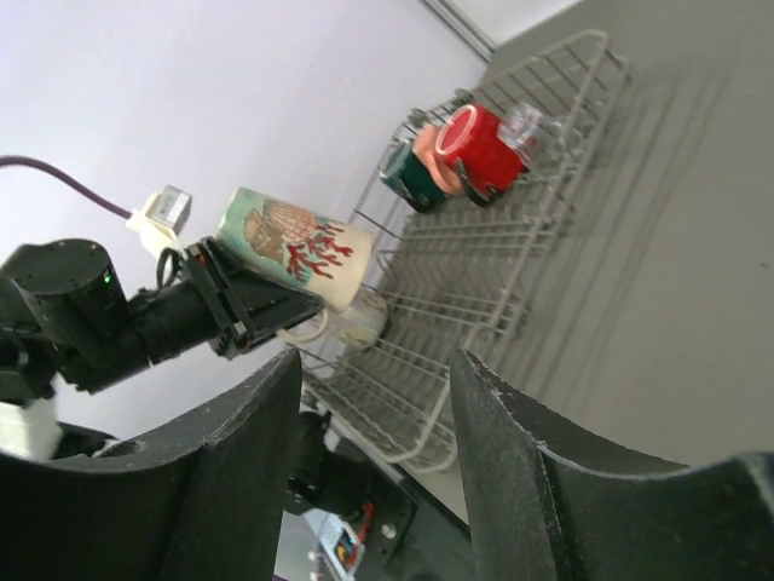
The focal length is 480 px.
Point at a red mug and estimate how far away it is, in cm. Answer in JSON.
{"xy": [468, 139], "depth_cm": 55.6}
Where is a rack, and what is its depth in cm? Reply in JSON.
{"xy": [457, 271], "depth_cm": 61.9}
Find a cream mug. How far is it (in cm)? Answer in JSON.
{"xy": [310, 253], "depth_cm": 43.7}
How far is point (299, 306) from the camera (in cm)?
44.2
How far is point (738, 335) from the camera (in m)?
0.310
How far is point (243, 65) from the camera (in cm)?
73.2
